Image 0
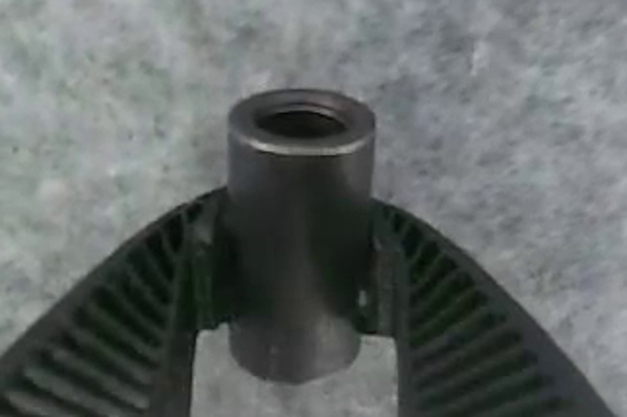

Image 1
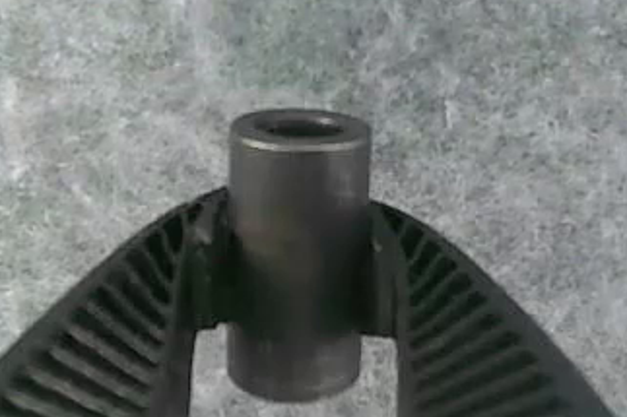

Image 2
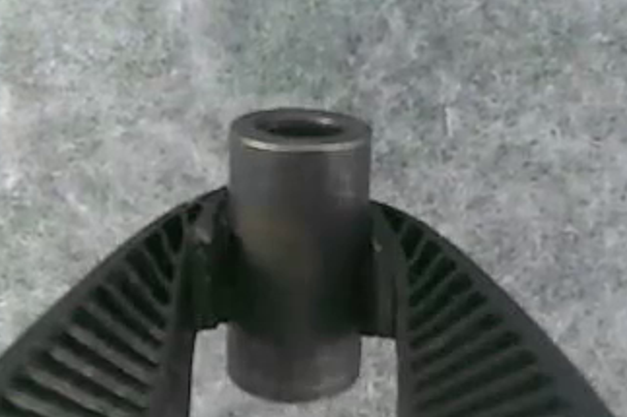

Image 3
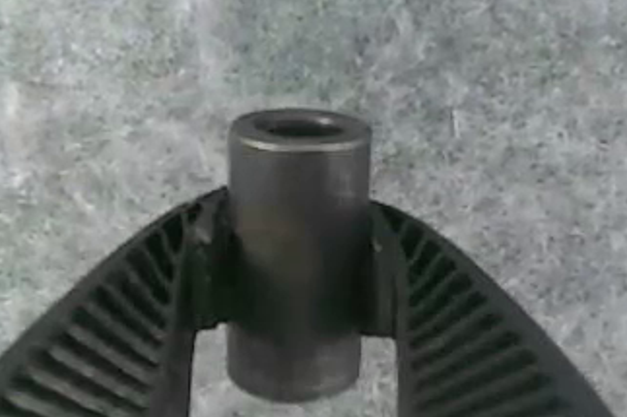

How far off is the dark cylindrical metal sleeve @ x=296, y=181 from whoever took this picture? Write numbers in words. Twelve centimetres.
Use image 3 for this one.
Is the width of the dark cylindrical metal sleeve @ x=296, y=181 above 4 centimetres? No.
